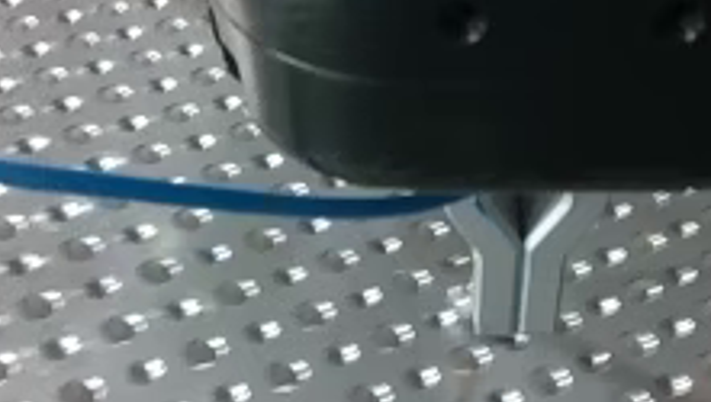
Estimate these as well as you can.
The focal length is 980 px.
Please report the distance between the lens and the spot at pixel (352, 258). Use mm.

I'd estimate 257 millimetres.

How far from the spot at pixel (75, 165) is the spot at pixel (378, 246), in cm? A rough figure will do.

Estimated: 8 centimetres.

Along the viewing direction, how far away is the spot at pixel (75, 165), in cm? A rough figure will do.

27 centimetres, roughly.

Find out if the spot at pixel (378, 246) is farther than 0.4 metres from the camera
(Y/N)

N

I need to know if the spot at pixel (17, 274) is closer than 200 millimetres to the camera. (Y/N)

N

